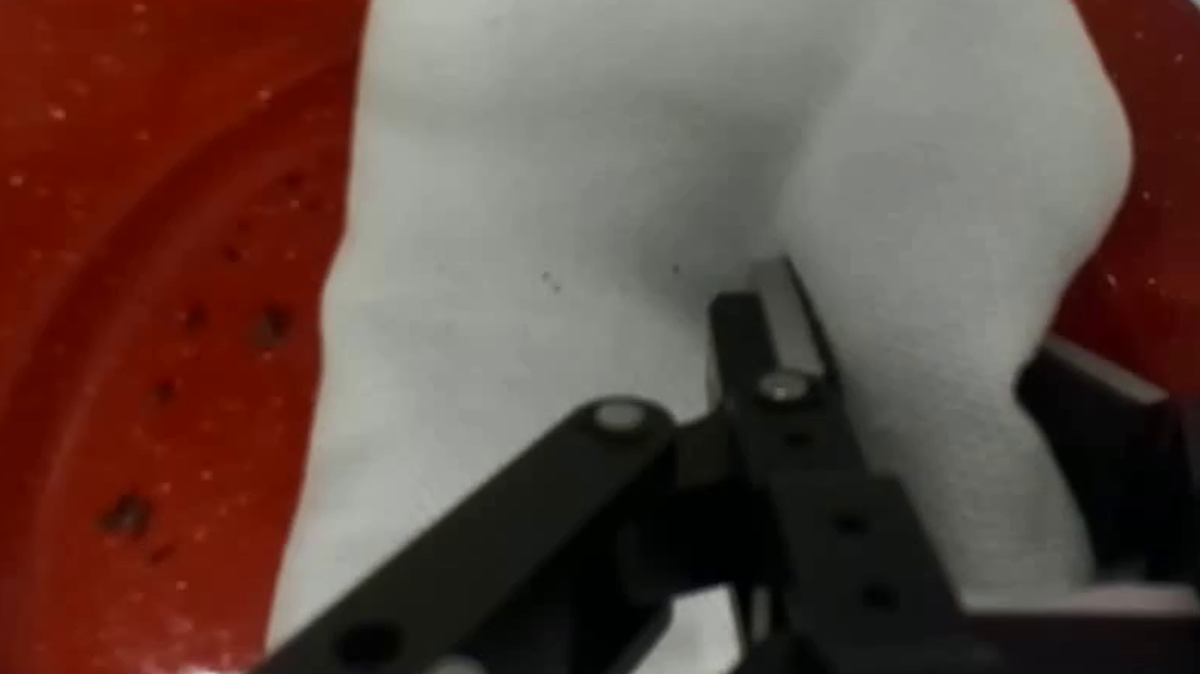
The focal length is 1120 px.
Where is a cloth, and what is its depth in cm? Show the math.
Position in the image: (725, 54)
Endpoints: (354, 156), (1101, 233)
Size in the image = √((1101 - 354)² + (233 - 156)²) = 751 px
Real size ≈ 10.5 cm
Depth = focal length · real size / size in the image = 1120 · 10.5 / 751 = 15.7 cm
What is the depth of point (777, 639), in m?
0.09
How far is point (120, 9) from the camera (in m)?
0.16
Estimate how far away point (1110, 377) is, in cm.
13.7
